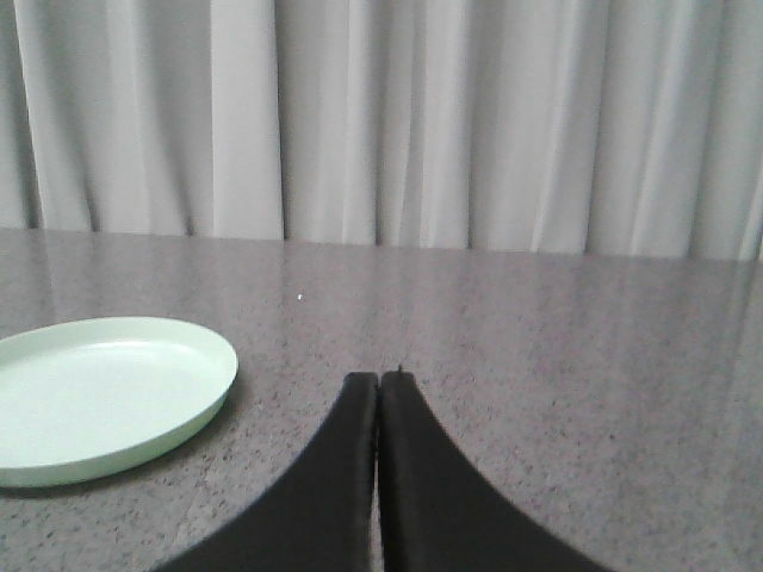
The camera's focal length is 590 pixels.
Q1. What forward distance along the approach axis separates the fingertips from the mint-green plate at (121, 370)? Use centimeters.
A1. 27.7

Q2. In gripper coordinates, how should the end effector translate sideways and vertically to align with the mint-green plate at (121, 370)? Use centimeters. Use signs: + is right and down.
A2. (-18.6, 15.5)

